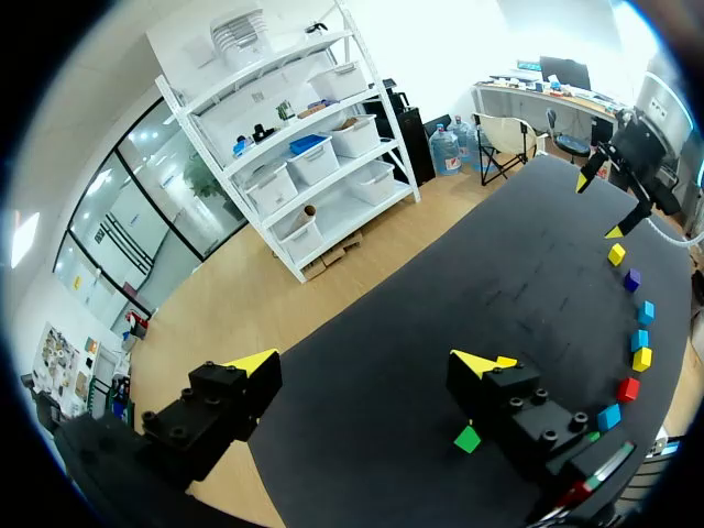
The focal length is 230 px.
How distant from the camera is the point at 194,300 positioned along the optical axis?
2.117m

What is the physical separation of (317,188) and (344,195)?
22.38 inches

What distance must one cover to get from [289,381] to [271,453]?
156mm

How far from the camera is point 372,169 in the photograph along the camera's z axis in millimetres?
1623

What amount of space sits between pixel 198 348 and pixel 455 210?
2455mm

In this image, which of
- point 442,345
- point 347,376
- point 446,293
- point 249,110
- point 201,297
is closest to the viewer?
point 442,345

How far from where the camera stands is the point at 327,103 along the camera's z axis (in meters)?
1.109

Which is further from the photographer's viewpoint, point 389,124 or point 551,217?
point 389,124

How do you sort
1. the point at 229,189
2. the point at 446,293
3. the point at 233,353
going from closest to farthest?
the point at 446,293 < the point at 229,189 < the point at 233,353

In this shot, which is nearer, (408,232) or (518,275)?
(518,275)

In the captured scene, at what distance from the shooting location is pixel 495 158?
1.683 meters

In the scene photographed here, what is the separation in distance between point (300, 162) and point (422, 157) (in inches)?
42.25

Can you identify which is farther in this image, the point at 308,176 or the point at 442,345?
the point at 308,176

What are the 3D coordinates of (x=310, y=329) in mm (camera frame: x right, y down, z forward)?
(-319, 372, 1366)

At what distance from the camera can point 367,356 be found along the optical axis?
0.375 meters

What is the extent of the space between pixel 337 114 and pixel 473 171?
1278mm

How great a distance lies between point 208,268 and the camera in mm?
2415

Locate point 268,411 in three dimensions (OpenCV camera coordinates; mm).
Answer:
(-180, 275, 356)

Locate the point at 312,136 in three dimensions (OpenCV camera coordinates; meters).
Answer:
(-0.335, -0.888, 1.355)

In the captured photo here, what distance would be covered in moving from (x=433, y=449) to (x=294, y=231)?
57.13 inches

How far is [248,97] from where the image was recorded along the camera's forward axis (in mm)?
1120

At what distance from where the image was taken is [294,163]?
1.199m

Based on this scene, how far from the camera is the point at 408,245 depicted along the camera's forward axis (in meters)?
1.519
